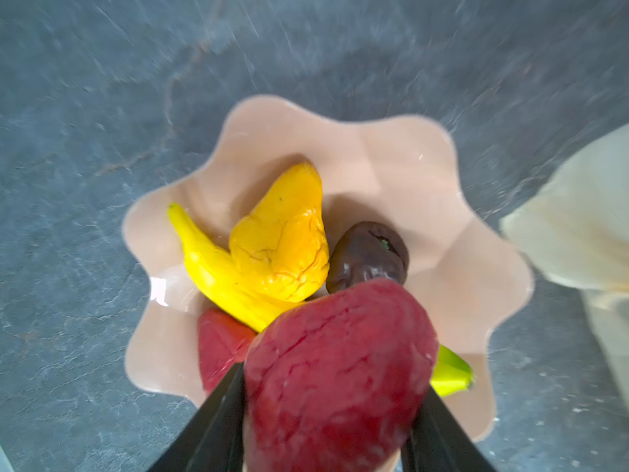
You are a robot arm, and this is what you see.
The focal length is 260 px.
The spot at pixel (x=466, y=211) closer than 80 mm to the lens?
no

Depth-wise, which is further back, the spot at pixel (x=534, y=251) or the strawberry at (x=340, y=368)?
spot at pixel (x=534, y=251)

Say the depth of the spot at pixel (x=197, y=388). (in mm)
205

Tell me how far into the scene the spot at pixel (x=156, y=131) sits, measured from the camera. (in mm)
216

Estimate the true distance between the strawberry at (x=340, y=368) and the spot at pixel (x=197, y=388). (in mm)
181

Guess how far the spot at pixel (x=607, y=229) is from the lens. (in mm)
203

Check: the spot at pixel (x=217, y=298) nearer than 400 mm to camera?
yes

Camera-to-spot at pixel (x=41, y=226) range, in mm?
241

